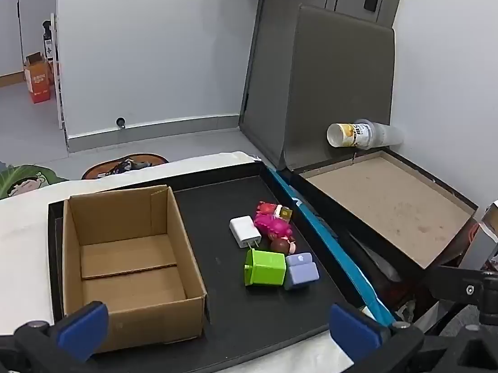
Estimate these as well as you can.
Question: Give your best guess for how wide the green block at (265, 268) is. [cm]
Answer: 6.0 cm

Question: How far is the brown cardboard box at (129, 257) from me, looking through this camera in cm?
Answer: 50.2 cm

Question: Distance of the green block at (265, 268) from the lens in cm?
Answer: 47.0 cm

